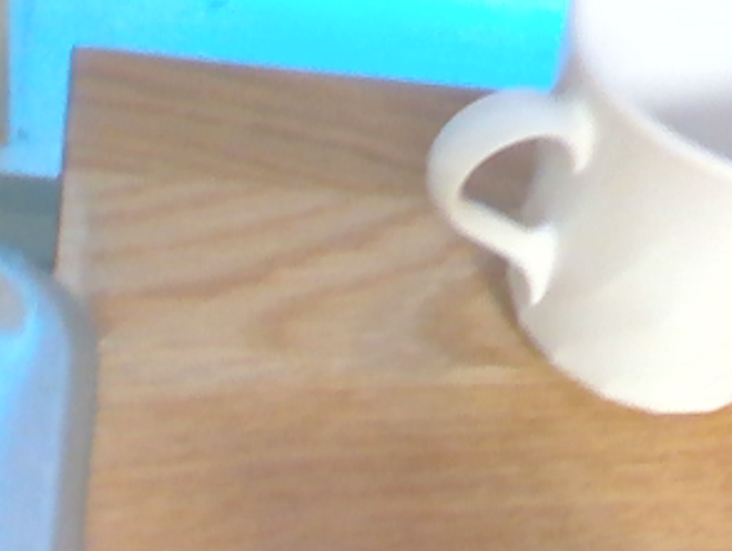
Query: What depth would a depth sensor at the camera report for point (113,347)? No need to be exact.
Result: around 31 cm
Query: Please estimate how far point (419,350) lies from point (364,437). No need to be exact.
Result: around 3 cm
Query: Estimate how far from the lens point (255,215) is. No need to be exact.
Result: around 34 cm
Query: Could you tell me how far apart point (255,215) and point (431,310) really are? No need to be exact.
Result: around 5 cm
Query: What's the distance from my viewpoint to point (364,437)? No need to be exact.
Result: around 31 cm
